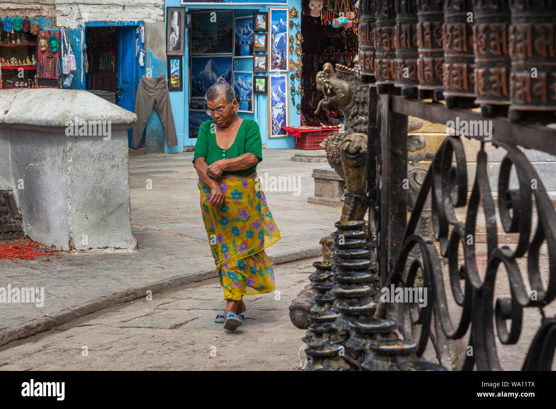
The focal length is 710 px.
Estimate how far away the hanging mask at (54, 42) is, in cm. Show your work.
Edge pixels: (53, 33), (54, 52)
Real size ~ 38.8 cm
Size in the image = sqrt((54 - 53)**2 + (52 - 33)**2) = 19 px
Distance from the camera = focal length * real size / size in the image = 710 * 38.8 / 19 = 1449.9 cm
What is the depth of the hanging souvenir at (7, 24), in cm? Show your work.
Edge pixels: (6, 16), (8, 32)
Real size ~ 31.6 cm
Size in the image = sqrt((8 - 6)**2 + (32 - 16)**2) = 16 px
Distance from the camera = focal length * real size / size in the image = 710 * 31.6 / 16 = 1402.2 cm
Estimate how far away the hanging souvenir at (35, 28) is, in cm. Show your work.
Edge pixels: (35, 19), (35, 35)
Real size ~ 32.3 cm
Size in the image = 35 - 19 = 16 px
Distance from the camera = focal length * real size / size in the image = 710 * 32.3 / 16 = 1433.3 cm
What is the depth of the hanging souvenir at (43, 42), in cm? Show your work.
Edge pixels: (42, 31), (43, 51)
Real size ~ 41.2 cm
Size in the image = sqrt((43 - 42)**2 + (51 - 31)**2) = 20 px
Distance from the camera = focal length * real size / size in the image = 710 * 41.2 / 20 = 1462.6 cm
